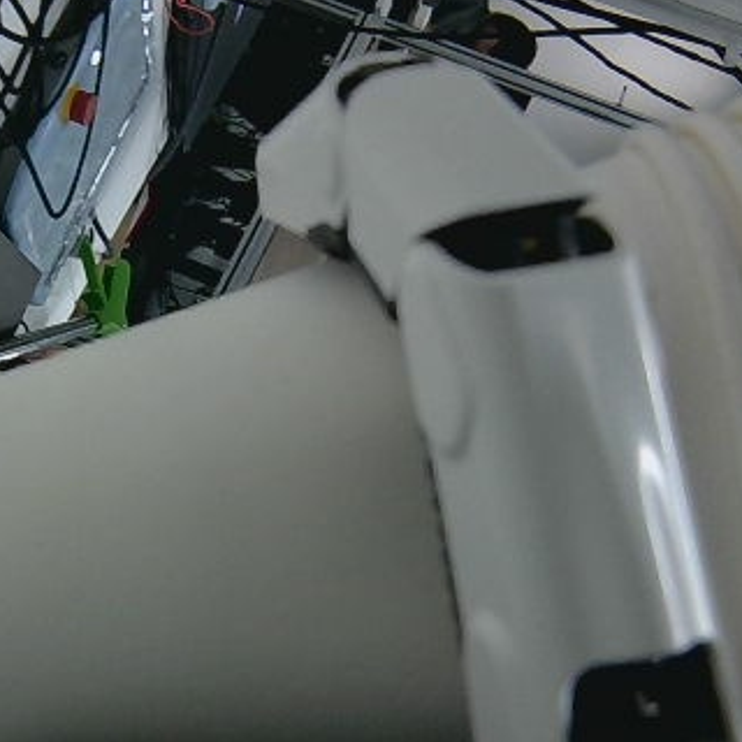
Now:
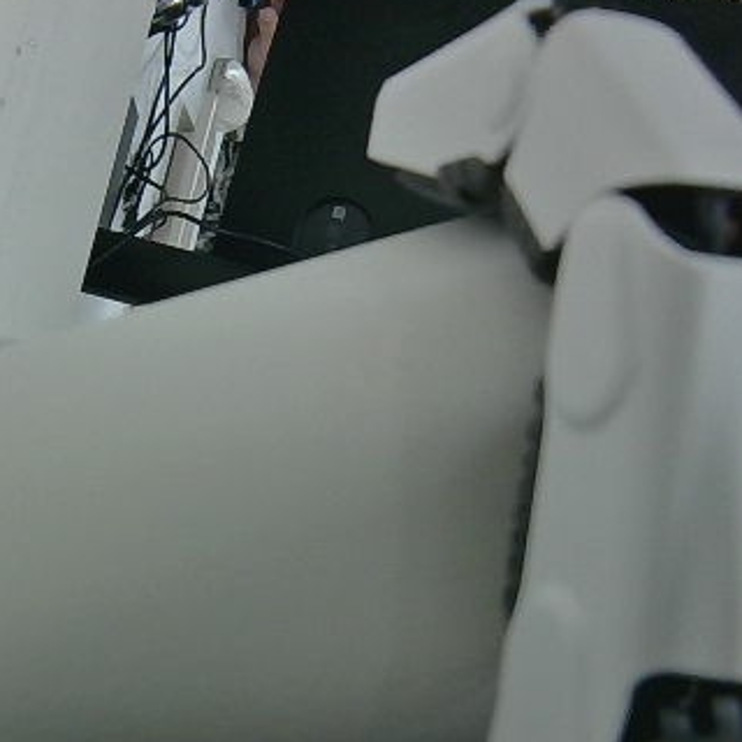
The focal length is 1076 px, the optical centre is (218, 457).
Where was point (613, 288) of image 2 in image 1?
moved
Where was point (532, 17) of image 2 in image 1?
on the gripper
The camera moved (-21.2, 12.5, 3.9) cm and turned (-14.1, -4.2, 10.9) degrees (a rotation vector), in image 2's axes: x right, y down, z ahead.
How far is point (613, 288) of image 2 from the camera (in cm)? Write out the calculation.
In image 1: it moved, so can't triangulate
Depth ≈ 8.2 cm
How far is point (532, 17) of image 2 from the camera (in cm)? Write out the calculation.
In image 1: it moves with the camera, so can't triangulate
Depth ≈ 10.7 cm
